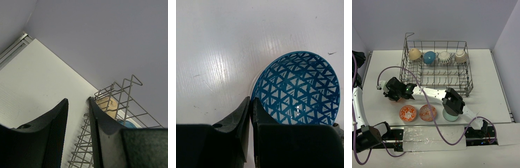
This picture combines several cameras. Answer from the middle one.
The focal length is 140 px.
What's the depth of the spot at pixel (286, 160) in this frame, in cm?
2.9 cm

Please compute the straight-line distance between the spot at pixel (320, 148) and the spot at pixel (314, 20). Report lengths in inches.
10.3 in

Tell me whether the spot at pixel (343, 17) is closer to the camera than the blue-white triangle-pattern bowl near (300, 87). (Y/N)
N

